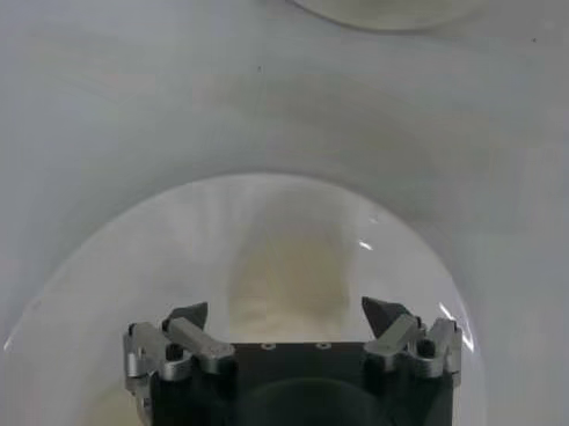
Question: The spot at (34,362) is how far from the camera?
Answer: 21.5 centimeters

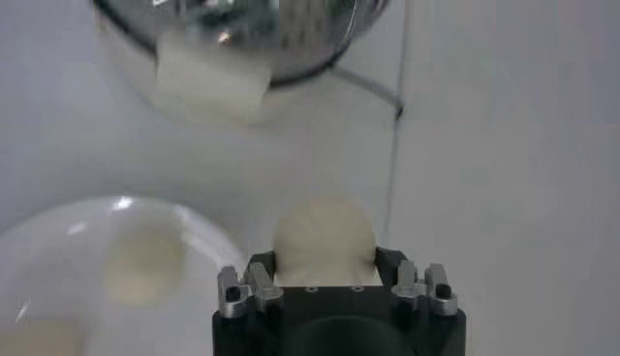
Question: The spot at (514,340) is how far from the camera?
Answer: 50.0 centimeters

